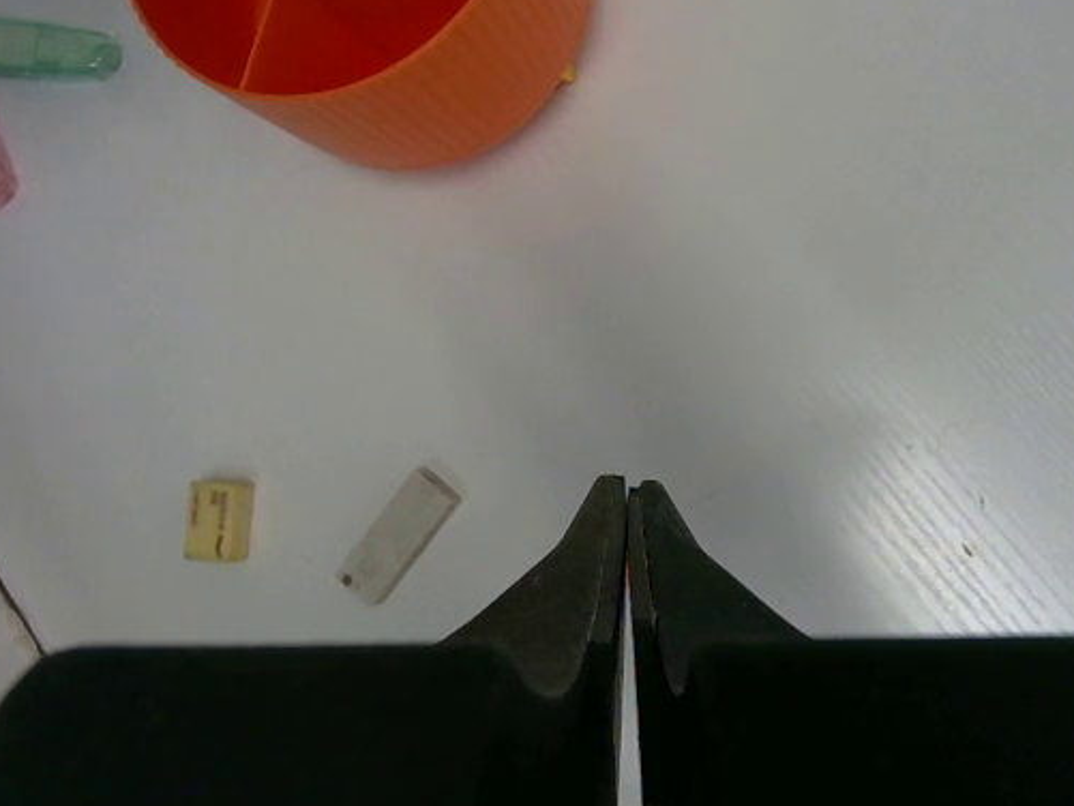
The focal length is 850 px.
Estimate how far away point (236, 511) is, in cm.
34.5
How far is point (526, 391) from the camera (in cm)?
33.1
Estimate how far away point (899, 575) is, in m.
0.296
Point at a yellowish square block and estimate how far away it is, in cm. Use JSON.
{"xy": [219, 504], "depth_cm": 34.4}
